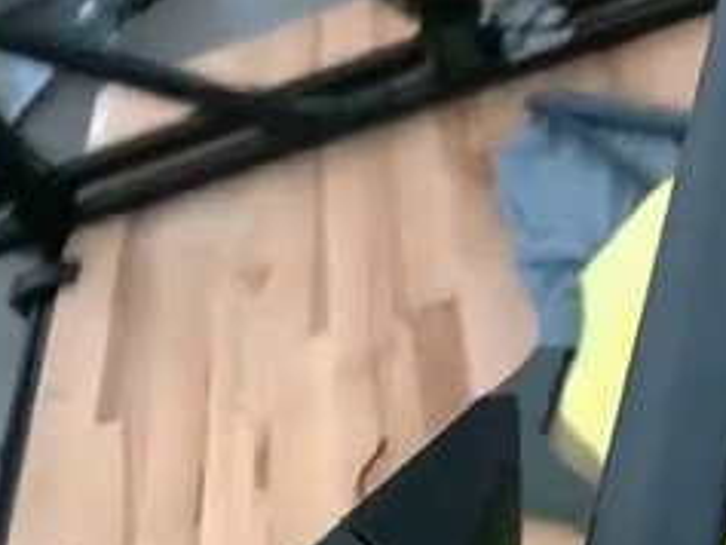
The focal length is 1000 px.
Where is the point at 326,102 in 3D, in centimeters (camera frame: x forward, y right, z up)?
(78.8, -2.5, 13.2)

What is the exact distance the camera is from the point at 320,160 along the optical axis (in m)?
0.787

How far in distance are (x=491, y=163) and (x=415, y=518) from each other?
0.644 m

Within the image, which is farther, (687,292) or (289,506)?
(289,506)

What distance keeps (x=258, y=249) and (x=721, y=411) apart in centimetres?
68.1

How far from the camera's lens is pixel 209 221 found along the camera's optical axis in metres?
0.794

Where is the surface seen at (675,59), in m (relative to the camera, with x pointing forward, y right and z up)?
(0.696, 0.227, 0.155)

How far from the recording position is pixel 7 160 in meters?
0.804

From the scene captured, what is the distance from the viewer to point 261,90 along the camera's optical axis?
0.776m

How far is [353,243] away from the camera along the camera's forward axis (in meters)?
0.714

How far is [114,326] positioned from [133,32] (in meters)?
2.005

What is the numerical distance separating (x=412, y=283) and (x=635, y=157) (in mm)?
169

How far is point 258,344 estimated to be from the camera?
2.263ft

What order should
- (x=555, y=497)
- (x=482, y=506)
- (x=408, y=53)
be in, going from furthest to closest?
1. (x=408, y=53)
2. (x=555, y=497)
3. (x=482, y=506)

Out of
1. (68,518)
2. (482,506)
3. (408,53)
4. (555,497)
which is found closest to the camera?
(482,506)

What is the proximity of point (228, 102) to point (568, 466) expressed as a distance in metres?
0.391

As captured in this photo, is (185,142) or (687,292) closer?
(687,292)

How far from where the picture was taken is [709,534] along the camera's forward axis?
0.073m

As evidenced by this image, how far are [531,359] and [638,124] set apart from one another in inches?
7.04

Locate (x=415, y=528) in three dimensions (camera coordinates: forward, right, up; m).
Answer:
(0.074, 0.004, -0.019)

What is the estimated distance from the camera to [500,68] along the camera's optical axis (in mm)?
751

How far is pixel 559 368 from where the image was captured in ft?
1.854
